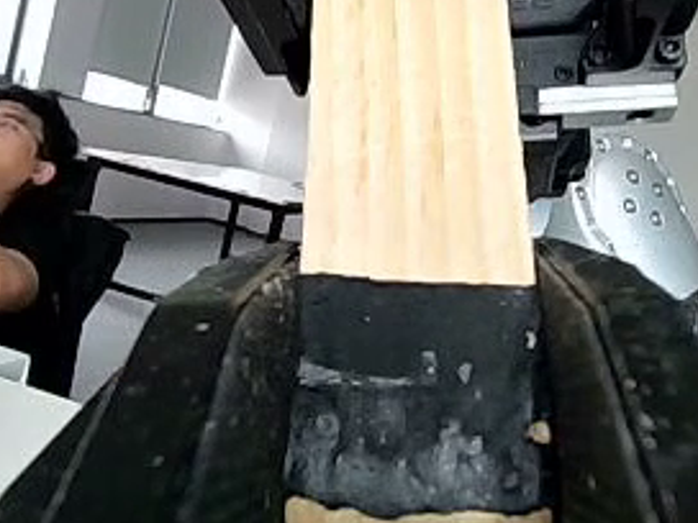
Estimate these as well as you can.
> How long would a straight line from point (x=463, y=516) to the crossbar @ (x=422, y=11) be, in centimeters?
6.9
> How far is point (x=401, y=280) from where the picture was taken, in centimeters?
9.2
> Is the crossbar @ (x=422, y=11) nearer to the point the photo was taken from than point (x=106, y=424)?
Nope
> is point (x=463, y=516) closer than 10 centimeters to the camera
Yep
